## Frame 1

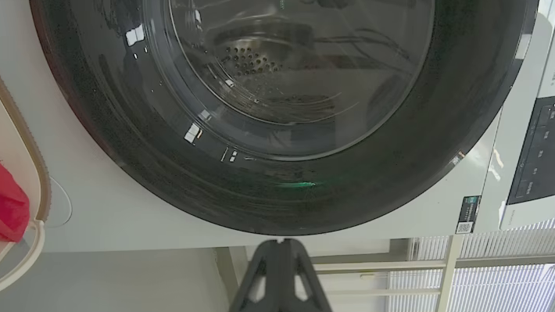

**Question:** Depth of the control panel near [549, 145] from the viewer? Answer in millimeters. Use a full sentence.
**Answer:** The camera is separated from the control panel near [549, 145] by 482 mm.

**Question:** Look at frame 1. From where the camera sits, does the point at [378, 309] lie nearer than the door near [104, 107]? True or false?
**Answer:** false

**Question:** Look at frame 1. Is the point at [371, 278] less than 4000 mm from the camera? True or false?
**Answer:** true

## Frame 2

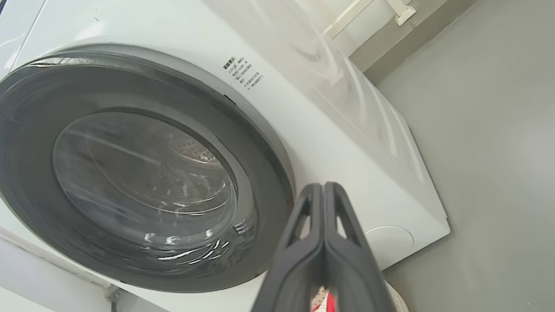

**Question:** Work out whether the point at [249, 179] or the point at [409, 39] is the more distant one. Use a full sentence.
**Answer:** Between the point at [249, 179] and the point at [409, 39], the one lying at greater depth is the point at [409, 39].

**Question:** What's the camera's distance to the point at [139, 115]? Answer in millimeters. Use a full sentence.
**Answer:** The z-distance from the camera to the point at [139, 115] is 508 mm.

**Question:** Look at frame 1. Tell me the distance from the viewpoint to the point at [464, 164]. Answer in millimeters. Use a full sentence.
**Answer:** Seen from the camera, the point at [464, 164] lies at a depth of 491 mm.

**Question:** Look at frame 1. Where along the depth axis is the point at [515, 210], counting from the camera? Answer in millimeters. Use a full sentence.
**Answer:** The point at [515, 210] sits 528 mm from the camera.

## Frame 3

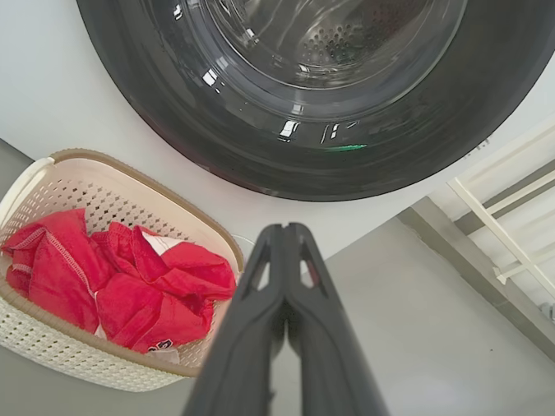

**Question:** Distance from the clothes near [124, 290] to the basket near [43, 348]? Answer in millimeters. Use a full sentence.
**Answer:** The distance of the basket near [43, 348] from the clothes near [124, 290] is about 101 mm.

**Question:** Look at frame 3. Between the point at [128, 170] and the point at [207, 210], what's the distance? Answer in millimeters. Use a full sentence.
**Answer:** Taking depth into account, the point at [128, 170] and the point at [207, 210] are 129 mm apart.

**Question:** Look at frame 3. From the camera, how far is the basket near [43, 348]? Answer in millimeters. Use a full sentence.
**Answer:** By my estimate, the basket near [43, 348] is 426 mm from the camera.

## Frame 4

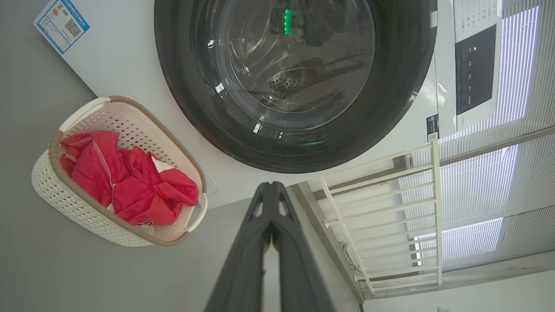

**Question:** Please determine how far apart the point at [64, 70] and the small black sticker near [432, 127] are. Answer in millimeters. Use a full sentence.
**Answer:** Between the point at [64, 70] and the small black sticker near [432, 127], the distance is 852 mm.

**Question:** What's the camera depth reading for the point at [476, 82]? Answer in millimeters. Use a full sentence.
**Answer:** From the lens, the point at [476, 82] is about 419 mm away.

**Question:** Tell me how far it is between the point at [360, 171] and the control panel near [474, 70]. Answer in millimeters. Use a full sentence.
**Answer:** The point at [360, 171] and the control panel near [474, 70] are 1477 mm apart.

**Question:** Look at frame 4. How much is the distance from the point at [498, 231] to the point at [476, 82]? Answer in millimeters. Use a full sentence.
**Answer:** Measured in 3D, the distance from the point at [498, 231] to the point at [476, 82] is 2616 mm.

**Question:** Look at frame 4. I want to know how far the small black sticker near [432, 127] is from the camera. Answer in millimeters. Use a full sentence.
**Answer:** By my estimate, the small black sticker near [432, 127] is 478 mm from the camera.

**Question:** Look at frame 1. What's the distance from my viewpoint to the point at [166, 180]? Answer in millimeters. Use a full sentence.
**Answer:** The point at [166, 180] appears at a camera distance of 473 mm.

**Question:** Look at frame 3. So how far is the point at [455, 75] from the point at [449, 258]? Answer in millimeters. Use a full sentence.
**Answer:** The distance from the point at [455, 75] to the point at [449, 258] is 1441 mm.

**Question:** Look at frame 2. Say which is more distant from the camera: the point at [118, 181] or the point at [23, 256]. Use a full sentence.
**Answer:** When the point at [118, 181] and the point at [23, 256] are compared by camera distance, the farther is the point at [23, 256].

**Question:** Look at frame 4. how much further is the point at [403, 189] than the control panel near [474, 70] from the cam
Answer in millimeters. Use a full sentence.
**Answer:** The extra depth of the point at [403, 189] over the control panel near [474, 70] is 1436 mm.

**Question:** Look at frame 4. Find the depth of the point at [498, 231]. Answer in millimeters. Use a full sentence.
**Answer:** The point at [498, 231] has a depth from the camera of 2080 mm.

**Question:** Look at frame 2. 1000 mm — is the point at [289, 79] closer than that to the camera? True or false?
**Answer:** true

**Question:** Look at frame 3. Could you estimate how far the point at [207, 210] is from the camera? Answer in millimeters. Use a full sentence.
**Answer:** The point at [207, 210] has a depth from the camera of 617 mm.

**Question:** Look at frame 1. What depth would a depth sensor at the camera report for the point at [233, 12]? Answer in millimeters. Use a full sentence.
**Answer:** The point at [233, 12] has a depth from the camera of 465 mm.

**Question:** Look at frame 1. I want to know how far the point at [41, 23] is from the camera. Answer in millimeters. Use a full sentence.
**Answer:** The distance from the camera to the point at [41, 23] is 403 mm.

